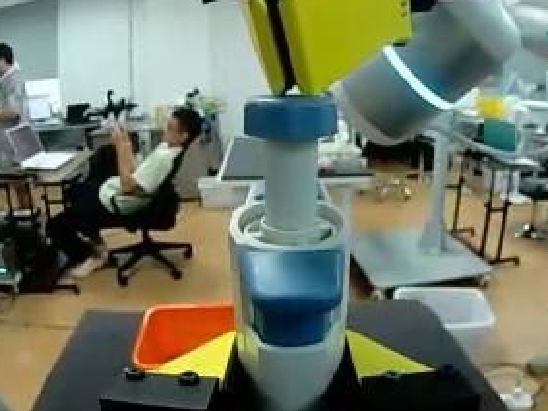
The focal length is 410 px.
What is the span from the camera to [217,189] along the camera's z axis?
12.537ft

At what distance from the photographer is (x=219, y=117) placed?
5147 mm

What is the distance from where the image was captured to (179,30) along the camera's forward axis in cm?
473.5

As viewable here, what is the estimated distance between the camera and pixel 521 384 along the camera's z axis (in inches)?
55.61

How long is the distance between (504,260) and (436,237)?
0.552m

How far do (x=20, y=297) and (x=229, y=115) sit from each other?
364.4 centimetres

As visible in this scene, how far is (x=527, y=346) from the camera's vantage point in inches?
65.50

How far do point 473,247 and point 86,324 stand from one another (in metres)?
2.730

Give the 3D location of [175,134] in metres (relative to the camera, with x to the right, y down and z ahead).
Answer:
(-0.547, -0.386, 2.207)

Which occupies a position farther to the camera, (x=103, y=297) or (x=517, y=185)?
(x=517, y=185)

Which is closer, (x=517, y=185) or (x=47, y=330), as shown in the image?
(x=47, y=330)

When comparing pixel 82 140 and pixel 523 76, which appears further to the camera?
pixel 523 76

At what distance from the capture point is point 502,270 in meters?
2.433

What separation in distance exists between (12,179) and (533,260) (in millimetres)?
3453

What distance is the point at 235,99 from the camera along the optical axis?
5160 mm

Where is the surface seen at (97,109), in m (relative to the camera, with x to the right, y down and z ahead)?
(-2.040, -1.079, 4.347)

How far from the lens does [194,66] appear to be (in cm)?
490.1
